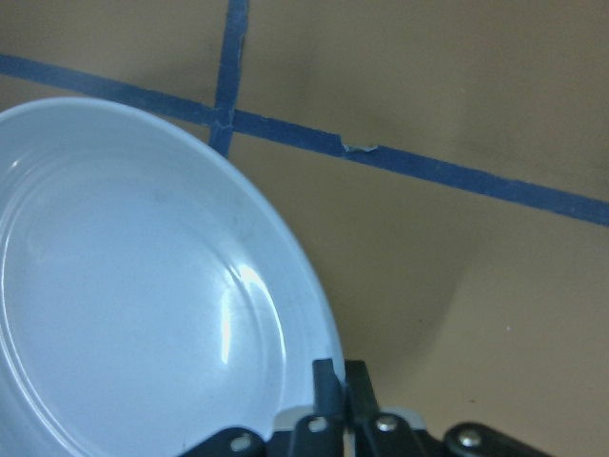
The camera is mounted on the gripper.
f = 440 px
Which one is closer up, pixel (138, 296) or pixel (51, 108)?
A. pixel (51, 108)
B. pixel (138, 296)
A.
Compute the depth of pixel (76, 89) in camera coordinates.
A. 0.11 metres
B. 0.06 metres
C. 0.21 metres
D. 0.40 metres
C.
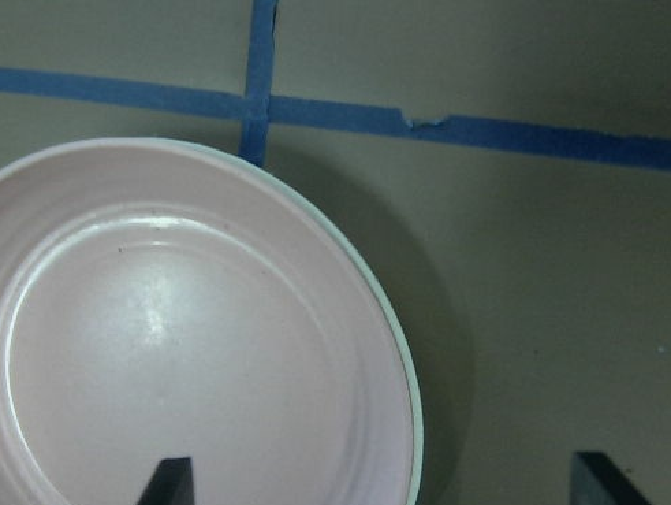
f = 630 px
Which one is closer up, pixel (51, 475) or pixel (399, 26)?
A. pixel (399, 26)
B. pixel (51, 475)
A.
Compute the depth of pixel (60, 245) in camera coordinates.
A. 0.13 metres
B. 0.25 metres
B.
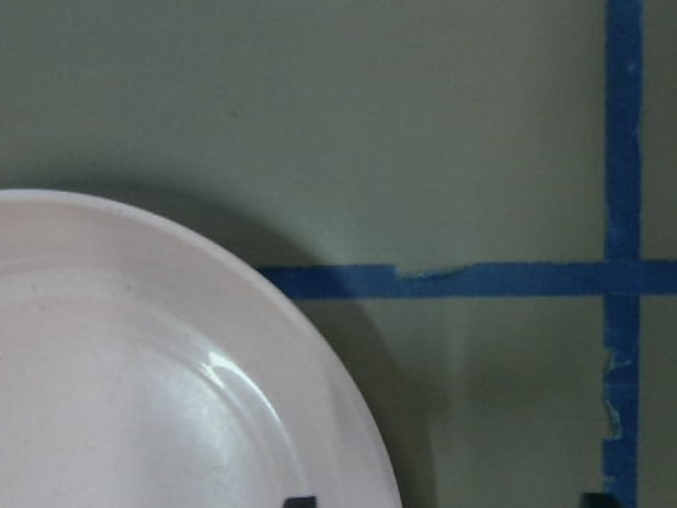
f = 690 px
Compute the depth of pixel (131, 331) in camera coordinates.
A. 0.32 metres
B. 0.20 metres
B.
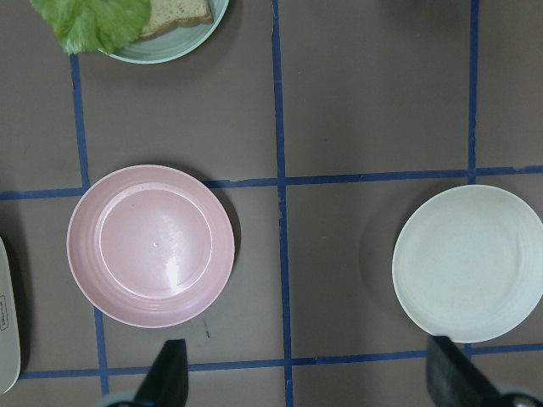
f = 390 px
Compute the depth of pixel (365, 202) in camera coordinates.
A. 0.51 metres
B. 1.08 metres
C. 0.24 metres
A.
